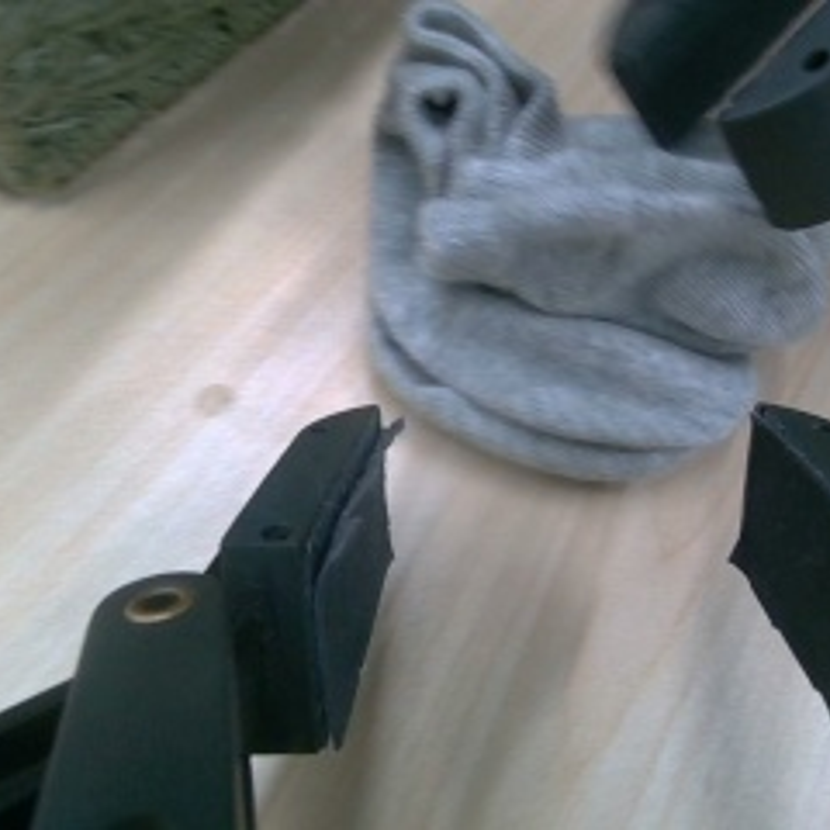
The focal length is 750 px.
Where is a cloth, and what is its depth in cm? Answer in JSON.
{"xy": [589, 274], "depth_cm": 12.1}
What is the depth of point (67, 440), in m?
0.118
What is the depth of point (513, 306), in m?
0.129
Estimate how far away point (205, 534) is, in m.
0.115
